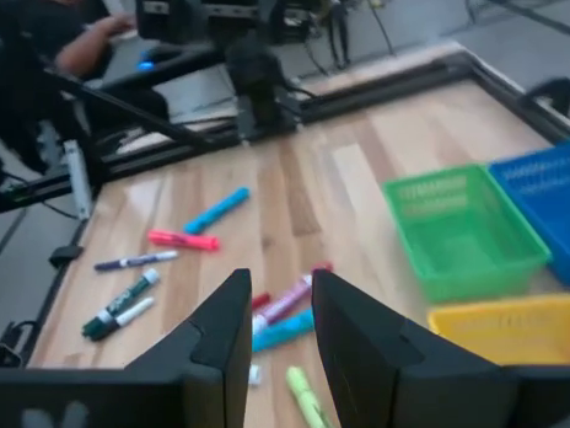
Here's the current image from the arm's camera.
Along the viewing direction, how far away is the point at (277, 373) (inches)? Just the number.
15.7
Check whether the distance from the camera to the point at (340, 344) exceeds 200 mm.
no
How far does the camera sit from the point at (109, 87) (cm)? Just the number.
106.3
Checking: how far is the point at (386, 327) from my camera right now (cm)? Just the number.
7.3
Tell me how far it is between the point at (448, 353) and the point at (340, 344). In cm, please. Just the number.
2.4
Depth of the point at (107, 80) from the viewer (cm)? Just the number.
107.9
